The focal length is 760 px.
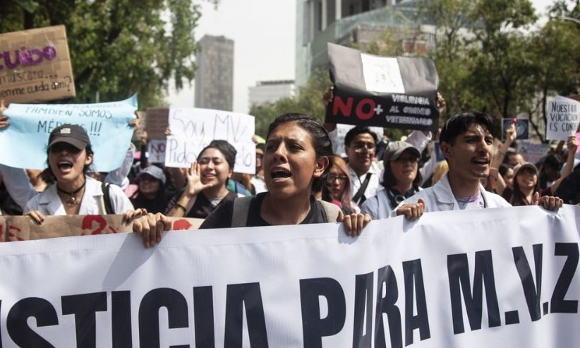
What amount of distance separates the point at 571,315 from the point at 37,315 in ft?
7.09

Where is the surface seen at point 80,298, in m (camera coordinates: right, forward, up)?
(-0.71, 2.54, -0.42)

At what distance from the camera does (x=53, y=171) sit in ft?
13.4

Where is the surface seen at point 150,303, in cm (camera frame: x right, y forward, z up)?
(-48, 257, -44)

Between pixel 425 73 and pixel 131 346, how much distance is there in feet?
13.1

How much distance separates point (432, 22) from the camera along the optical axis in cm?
3640

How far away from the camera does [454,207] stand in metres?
3.54

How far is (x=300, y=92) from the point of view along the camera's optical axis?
222 ft

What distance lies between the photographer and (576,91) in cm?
3108

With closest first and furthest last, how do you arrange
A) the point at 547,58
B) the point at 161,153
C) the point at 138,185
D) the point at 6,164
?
the point at 6,164, the point at 138,185, the point at 161,153, the point at 547,58

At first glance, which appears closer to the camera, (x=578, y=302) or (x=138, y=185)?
(x=578, y=302)

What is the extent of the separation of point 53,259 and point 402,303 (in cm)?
127

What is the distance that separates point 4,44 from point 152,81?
1680 cm

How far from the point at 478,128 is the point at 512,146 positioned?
11.0 m

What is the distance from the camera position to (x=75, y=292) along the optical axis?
8.35 ft

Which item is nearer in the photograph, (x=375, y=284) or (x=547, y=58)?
(x=375, y=284)

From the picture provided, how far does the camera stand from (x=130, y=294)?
2.56m

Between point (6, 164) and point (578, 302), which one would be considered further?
point (6, 164)

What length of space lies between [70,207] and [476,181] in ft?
6.99

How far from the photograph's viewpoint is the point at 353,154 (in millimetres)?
5901

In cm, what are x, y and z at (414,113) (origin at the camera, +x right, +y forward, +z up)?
(94, 572, 46)

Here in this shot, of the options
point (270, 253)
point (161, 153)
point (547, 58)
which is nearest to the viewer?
point (270, 253)

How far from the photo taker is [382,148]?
32.5 ft
